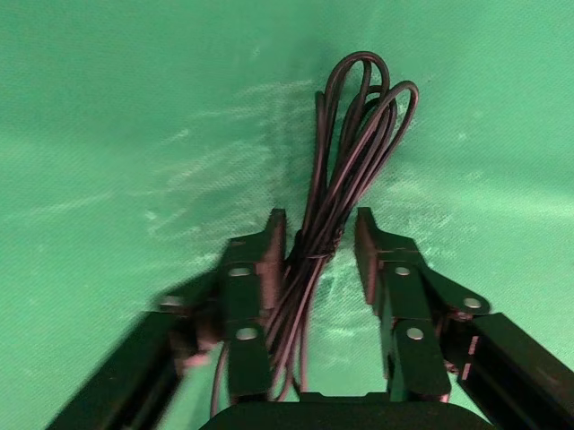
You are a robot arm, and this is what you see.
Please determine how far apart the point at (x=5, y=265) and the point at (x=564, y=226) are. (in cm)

27

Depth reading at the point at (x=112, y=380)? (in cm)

9

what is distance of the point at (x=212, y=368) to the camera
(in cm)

20

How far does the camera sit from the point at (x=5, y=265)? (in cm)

18

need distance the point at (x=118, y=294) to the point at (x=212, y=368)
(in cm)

6

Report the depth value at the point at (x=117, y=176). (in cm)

17

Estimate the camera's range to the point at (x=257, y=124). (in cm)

18

